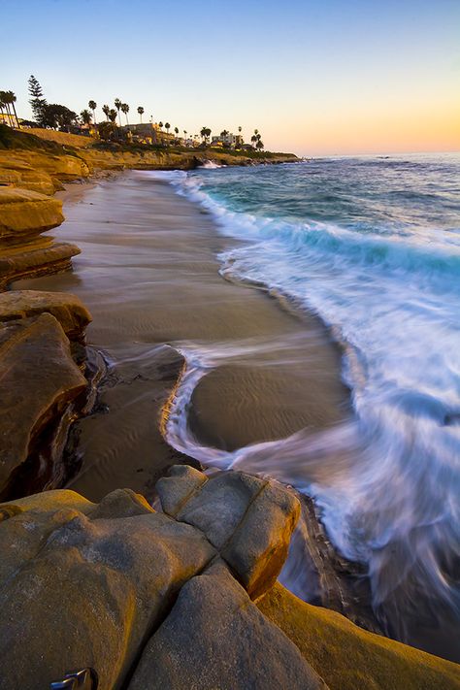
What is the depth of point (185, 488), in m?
2.07
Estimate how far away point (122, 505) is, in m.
1.89
